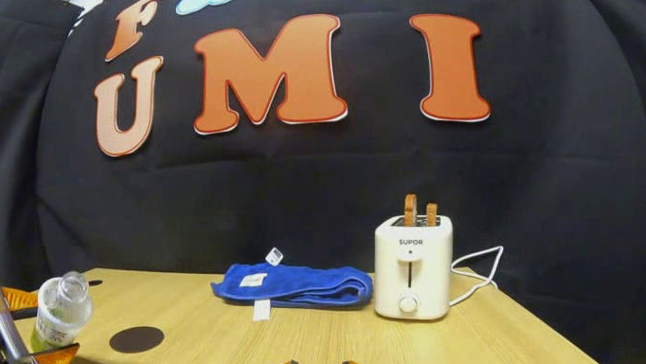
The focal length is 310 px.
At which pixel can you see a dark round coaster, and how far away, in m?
(137,339), 0.345 m

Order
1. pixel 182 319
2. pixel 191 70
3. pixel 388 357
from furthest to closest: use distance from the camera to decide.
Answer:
pixel 191 70 > pixel 182 319 > pixel 388 357

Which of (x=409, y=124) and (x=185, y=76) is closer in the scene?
(x=409, y=124)

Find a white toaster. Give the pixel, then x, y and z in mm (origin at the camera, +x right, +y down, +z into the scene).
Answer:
[412, 266], at (129, 133, 402)

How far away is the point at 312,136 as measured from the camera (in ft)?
2.081

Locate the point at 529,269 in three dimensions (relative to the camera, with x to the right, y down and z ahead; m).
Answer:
(0.460, 0.196, 0.531)

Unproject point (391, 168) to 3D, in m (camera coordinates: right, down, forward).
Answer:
(0.140, -0.034, 0.608)

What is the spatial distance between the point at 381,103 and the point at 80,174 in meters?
0.898

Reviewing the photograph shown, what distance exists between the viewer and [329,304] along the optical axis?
481 millimetres

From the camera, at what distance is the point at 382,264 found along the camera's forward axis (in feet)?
1.430

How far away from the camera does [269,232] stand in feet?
2.210

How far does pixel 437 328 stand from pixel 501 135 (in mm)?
443

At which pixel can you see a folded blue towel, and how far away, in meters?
(292,283), 0.549 meters

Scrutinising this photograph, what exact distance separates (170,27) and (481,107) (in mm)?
864

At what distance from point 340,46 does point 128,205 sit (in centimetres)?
70.8

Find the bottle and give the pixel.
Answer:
[61,311]

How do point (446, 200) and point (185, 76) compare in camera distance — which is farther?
point (185, 76)

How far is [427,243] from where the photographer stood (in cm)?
39.6

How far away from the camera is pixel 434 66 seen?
564 millimetres

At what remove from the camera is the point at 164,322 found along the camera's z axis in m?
0.418

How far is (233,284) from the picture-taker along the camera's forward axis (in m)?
0.575
